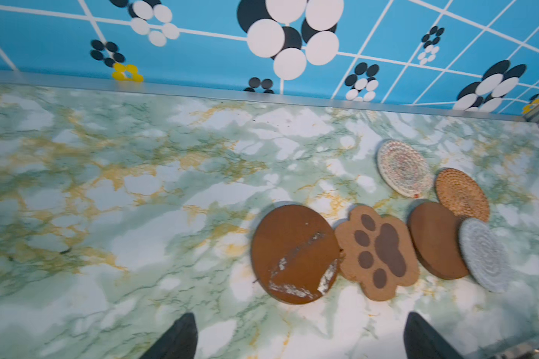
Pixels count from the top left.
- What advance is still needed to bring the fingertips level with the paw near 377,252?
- 0.203 metres.
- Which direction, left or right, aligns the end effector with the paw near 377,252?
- Pretty sure it's right.
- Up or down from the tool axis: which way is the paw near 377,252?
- Move the gripper down.
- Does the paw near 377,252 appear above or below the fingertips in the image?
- The paw near 377,252 appears above the fingertips in the image.
